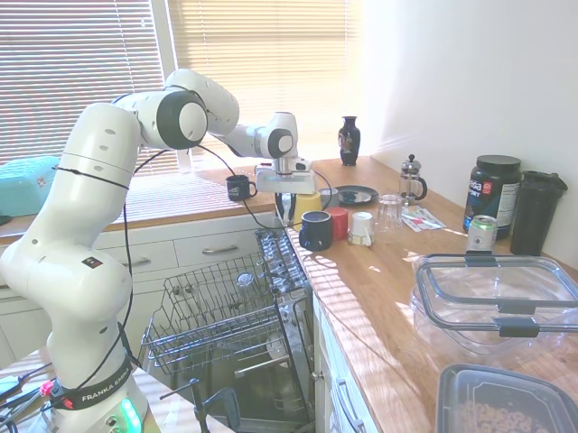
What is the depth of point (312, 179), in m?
1.104
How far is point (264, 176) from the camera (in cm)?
115.3
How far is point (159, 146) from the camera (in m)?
0.668
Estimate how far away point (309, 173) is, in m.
1.096
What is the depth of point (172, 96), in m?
0.621
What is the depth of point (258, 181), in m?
1.163
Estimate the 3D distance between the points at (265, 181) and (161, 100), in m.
0.560
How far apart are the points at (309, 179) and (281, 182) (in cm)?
9.6
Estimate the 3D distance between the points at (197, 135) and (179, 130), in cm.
3.8
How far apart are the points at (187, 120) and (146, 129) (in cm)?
8.1
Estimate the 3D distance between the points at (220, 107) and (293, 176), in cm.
41.1
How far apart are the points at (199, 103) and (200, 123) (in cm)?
3.8
